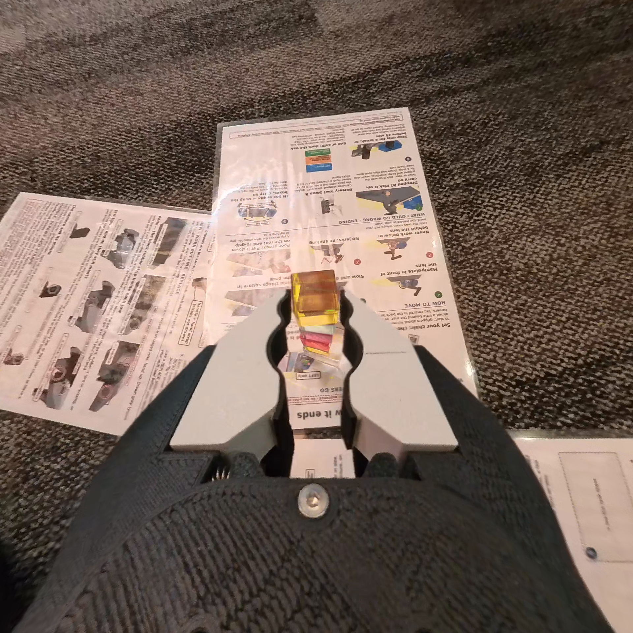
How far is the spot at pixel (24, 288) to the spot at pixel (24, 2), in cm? Around 68.0 cm.
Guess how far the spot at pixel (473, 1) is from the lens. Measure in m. Around 0.462 m.
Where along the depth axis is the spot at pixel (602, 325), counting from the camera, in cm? Around 28.6 cm.
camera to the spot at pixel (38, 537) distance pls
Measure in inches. Around 10.1 in.
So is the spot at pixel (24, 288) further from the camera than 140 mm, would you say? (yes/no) Yes.
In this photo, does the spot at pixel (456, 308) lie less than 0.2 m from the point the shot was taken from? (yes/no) No.
